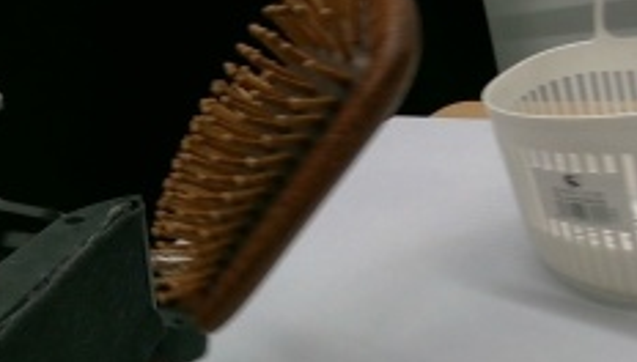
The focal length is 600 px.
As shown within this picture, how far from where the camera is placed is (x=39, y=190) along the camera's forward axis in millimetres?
1299

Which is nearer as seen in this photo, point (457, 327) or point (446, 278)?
point (457, 327)

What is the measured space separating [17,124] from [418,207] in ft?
3.50

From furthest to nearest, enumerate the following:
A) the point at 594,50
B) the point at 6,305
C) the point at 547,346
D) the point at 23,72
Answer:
1. the point at 23,72
2. the point at 594,50
3. the point at 547,346
4. the point at 6,305

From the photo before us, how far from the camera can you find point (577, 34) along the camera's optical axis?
1.57 m

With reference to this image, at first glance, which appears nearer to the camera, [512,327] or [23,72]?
[512,327]

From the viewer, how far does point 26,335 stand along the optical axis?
0.212 feet

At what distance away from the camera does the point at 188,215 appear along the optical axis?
0.21m

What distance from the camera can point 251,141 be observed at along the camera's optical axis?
185mm

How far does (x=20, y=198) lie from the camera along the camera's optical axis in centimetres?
127.7

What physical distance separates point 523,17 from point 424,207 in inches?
56.20

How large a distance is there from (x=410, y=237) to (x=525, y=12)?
146.4cm

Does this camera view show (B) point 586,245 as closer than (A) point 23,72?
Yes

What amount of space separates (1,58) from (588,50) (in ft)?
3.93

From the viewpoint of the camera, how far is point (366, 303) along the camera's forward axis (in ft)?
1.20

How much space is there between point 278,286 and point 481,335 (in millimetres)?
171

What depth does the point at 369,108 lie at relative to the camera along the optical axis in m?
0.16

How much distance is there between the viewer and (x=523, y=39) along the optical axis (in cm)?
172.9

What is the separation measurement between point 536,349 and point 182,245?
0.564 feet

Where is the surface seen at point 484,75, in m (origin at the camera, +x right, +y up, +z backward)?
(0.458, 0.290, -1.602)

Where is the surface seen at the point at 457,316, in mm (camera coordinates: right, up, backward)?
(76, -74, -319)

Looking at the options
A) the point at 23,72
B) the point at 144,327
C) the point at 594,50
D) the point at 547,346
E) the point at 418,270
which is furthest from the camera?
the point at 23,72

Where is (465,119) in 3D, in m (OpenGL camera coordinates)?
(0.157, 0.065, -0.622)
